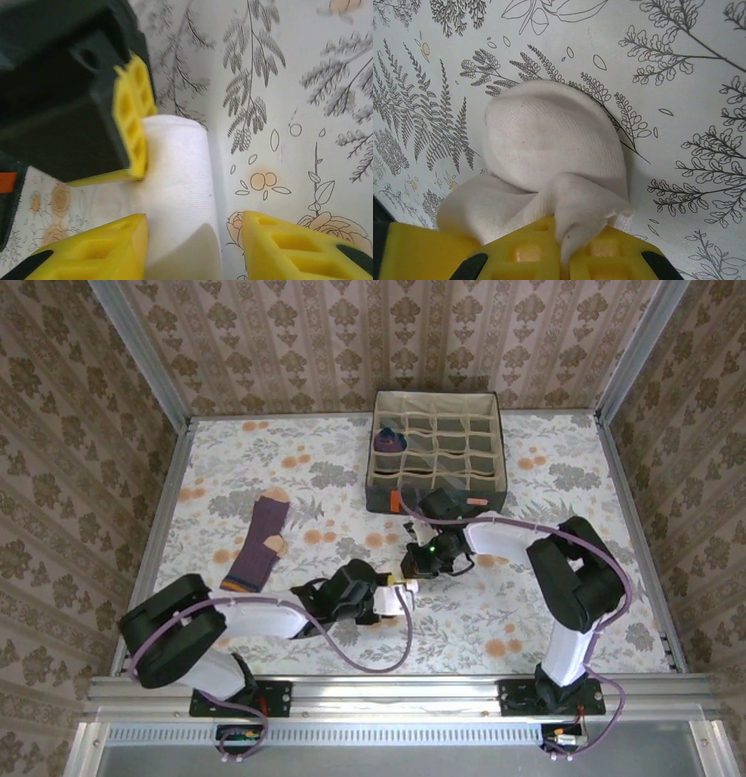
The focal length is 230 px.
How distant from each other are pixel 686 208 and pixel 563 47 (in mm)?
76

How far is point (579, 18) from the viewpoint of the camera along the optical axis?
8.3 cm

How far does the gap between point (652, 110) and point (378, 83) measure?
23.0cm

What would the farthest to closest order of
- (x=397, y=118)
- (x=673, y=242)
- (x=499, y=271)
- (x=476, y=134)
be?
(x=397, y=118) → (x=476, y=134) → (x=673, y=242) → (x=499, y=271)

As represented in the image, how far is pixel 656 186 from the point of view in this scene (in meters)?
0.086

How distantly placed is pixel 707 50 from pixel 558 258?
7.2 cm

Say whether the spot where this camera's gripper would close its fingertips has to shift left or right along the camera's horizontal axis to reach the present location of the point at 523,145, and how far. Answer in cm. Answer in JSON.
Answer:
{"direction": "left", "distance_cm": 1.8}

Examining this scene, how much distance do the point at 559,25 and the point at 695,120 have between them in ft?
0.198

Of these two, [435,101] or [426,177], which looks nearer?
[435,101]

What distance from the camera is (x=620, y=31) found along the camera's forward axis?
3.01 inches

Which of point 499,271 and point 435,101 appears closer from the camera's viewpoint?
point 499,271

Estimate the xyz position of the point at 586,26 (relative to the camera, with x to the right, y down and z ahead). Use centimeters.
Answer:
(0.9, -4.1, 8.2)

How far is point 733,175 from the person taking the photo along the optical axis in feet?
0.232

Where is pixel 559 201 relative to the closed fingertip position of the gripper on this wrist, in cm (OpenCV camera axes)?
(-0.2, -1.3, -0.8)

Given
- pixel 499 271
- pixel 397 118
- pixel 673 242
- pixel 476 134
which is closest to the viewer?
pixel 499 271

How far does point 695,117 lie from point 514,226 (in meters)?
0.080

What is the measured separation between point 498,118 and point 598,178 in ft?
0.171

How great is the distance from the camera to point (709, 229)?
0.080 metres

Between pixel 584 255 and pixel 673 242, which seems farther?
pixel 673 242

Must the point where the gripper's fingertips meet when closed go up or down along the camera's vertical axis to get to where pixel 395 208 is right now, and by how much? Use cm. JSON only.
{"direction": "down", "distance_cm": 5.1}

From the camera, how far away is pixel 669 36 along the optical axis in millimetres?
69

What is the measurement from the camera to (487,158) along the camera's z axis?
12.7cm

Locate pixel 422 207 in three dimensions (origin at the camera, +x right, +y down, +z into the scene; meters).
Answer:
(-0.142, 0.070, 0.231)

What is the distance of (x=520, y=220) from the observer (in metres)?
0.095

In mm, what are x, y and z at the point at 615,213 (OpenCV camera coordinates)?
(19, 26, 80)

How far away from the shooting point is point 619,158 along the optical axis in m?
0.087

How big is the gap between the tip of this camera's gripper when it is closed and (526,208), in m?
0.017
